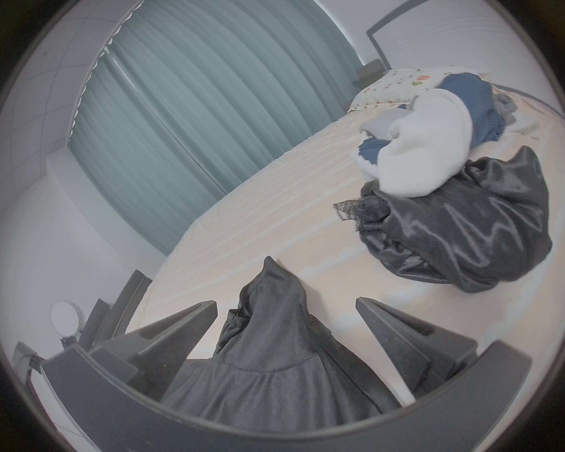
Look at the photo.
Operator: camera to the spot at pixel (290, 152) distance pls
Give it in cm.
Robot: Roughly 84.6 cm
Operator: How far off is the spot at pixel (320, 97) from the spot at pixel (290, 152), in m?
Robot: Roughly 0.675 m
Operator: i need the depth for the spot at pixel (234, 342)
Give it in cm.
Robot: Roughly 17.0 cm
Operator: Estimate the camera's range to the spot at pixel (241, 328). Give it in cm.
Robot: Roughly 18.2 cm
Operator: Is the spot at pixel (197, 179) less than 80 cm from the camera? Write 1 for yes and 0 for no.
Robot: 0
